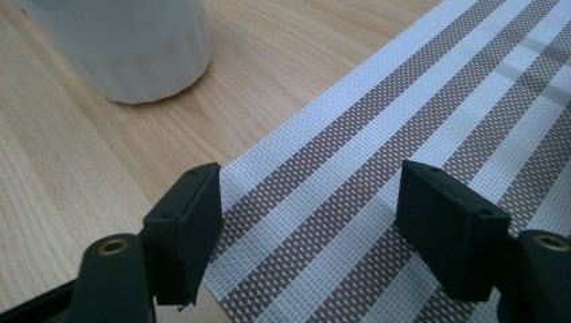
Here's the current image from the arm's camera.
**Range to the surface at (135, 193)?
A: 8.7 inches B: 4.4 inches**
B

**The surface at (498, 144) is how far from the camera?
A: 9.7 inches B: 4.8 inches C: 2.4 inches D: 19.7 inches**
B

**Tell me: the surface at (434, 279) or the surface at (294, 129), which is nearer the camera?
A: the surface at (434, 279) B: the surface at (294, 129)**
A

